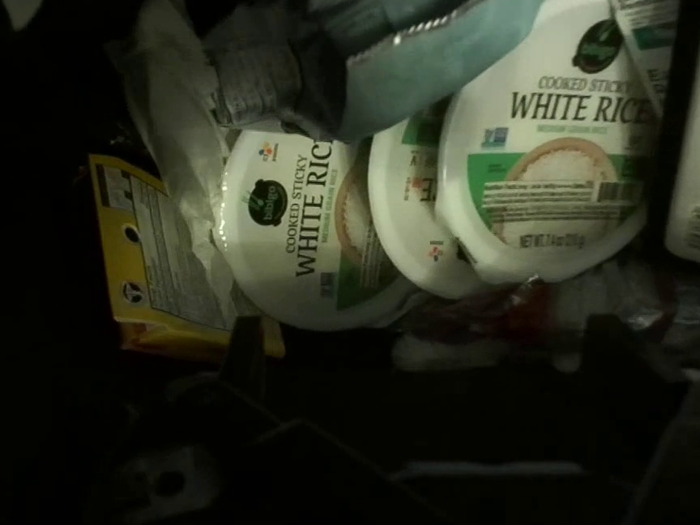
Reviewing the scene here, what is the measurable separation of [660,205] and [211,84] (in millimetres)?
209

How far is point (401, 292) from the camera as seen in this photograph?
0.338 meters

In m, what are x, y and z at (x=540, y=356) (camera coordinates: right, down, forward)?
(0.100, 0.049, 0.320)

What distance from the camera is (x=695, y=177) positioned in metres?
0.251

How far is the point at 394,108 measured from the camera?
0.636 ft

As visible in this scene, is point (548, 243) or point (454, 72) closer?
point (454, 72)

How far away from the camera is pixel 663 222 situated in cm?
28.3

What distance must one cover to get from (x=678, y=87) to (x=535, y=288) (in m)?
0.106

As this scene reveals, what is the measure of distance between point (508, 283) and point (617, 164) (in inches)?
3.01

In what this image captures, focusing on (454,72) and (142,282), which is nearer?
(454,72)

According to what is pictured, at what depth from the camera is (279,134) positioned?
28.5 cm

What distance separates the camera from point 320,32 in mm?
190

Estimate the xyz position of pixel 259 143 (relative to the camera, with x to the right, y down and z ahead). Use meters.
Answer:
(-0.043, -0.057, 0.282)

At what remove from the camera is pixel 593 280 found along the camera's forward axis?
29.8 centimetres

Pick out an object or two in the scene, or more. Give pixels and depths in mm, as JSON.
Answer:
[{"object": "blue-silver pouch", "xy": [441, 70], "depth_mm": 200}, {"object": "yellow packet", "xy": [125, 265], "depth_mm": 232}]

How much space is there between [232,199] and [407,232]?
3.40 inches

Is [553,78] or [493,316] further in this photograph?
[493,316]

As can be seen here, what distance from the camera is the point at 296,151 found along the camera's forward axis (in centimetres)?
29.5
